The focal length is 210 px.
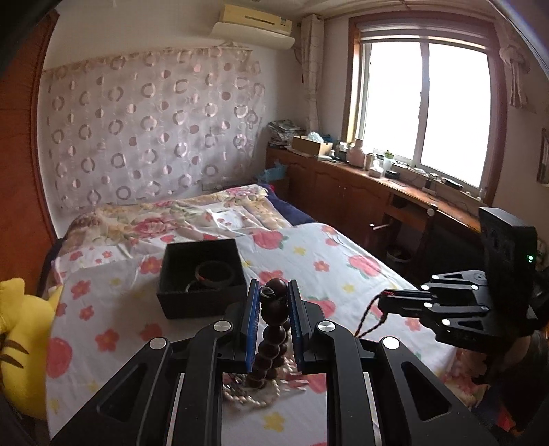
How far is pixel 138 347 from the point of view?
0.216 m

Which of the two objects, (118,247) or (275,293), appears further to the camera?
(118,247)

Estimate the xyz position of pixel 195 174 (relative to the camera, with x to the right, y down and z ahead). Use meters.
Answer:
(-0.806, -0.598, 1.988)

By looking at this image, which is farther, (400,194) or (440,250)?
(400,194)

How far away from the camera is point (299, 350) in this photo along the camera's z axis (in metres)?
0.071

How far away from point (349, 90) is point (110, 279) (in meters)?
2.237

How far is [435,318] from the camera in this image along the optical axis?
0.127 m

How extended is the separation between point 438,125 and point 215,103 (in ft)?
6.614

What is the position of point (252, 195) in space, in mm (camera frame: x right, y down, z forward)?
(-146, -253, 1397)

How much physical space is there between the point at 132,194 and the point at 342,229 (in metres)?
1.954

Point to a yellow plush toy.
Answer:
(17, 343)

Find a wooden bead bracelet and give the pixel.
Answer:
(272, 329)

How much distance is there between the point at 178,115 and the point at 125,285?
1866mm

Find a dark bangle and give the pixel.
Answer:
[214,272]

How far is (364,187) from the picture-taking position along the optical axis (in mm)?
1389

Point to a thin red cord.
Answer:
(369,320)

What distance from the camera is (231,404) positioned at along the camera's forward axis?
17.7cm

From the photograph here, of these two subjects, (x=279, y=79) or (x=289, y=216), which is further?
(x=279, y=79)

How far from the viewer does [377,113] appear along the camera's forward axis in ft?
5.276

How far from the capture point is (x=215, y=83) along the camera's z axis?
1.614m

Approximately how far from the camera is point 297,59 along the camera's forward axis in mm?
1858

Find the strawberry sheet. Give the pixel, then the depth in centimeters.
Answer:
(329,260), 43.9 centimeters
